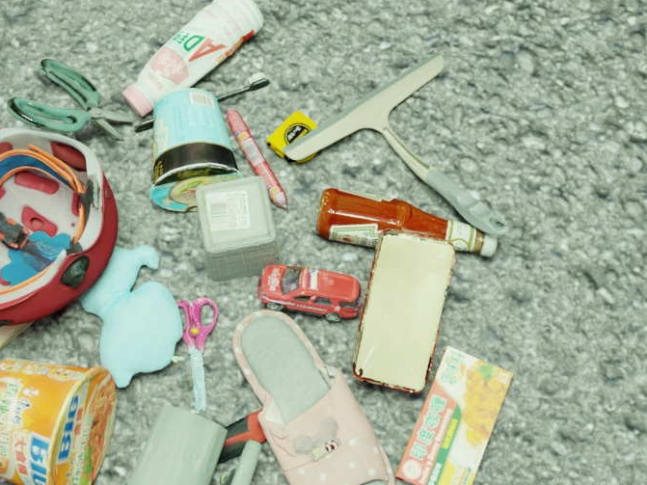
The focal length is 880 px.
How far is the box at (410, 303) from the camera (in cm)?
96.0
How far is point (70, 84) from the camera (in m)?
1.057
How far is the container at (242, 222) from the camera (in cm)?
100.7
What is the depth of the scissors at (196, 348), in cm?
101.9
